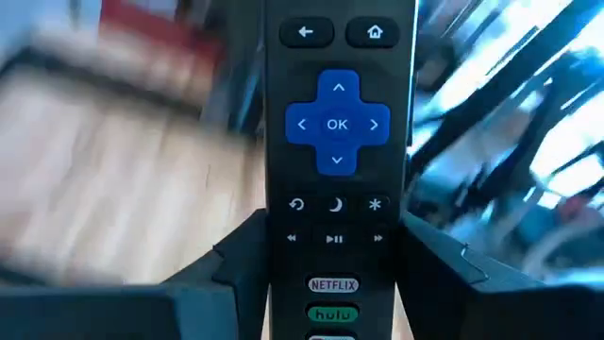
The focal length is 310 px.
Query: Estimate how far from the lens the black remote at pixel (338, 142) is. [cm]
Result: 8.2
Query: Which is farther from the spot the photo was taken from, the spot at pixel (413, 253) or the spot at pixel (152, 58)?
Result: spot at pixel (152, 58)
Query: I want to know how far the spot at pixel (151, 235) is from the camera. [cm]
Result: 43.3
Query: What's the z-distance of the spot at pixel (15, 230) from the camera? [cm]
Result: 36.4
